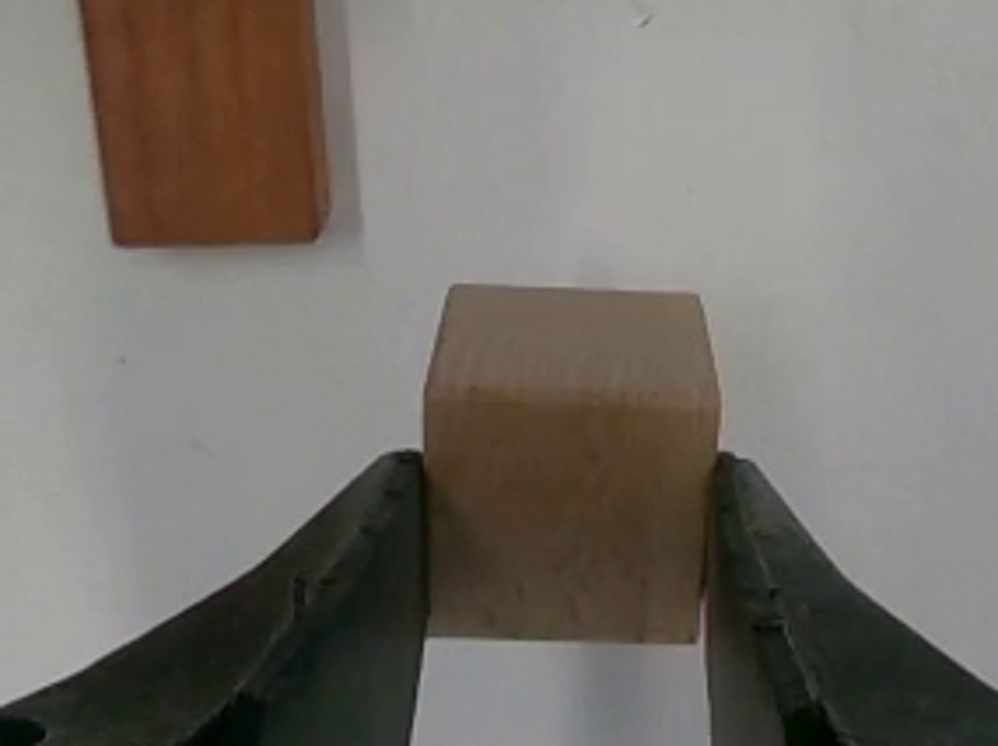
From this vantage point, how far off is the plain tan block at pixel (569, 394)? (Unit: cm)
13.8 cm
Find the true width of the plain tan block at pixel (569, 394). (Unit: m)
0.029 m
